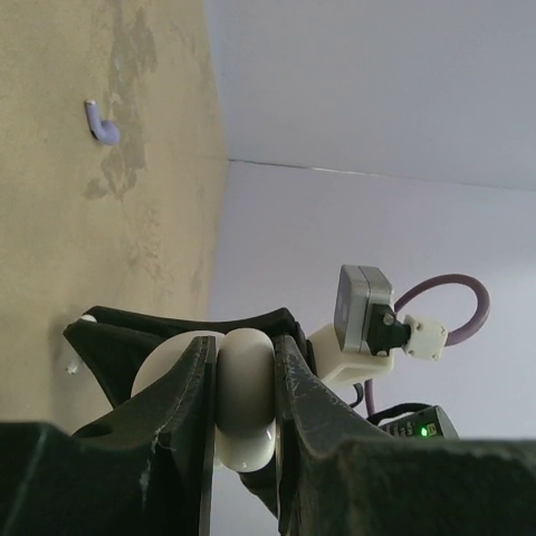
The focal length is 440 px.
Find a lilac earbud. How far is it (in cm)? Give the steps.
Position in the image: (104, 131)
Edges: (86, 110), (116, 143)
Span in pixels = √((116 − 86)² + (143 − 110)²) = 45 px
Real span ≈ 2.6 cm
Depth = focal length × real span ÷ span in pixels = 440 × 2.6 ÷ 45 = 25.4 cm
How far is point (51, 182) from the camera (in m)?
0.224
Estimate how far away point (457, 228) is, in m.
0.931
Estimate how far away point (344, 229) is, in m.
0.918
